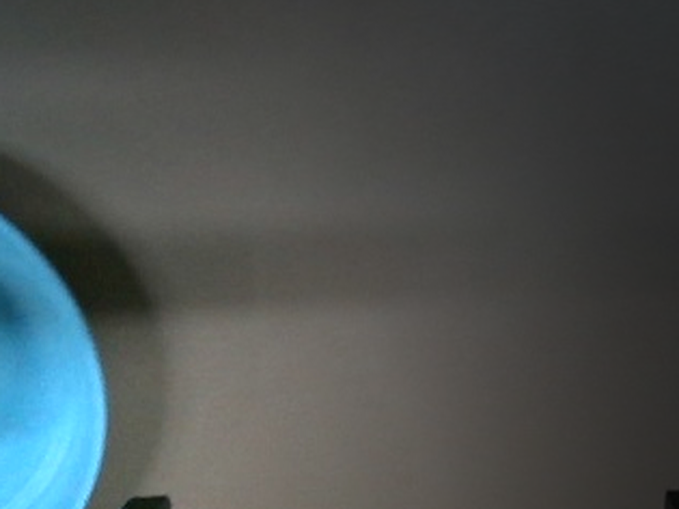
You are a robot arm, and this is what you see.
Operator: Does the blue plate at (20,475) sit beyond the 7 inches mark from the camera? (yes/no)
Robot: Yes
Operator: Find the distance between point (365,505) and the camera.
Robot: 14.6 inches
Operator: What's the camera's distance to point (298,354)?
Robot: 13.7 inches
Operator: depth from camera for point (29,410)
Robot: 13.6 inches
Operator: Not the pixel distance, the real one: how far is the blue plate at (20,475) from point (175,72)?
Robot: 6.7 inches
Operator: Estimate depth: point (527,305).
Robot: 13.3 inches
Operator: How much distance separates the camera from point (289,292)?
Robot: 13.4 inches
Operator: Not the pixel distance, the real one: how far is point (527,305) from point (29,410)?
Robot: 7.8 inches
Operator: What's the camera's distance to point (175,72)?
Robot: 12.3 inches
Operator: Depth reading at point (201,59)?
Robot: 12.2 inches
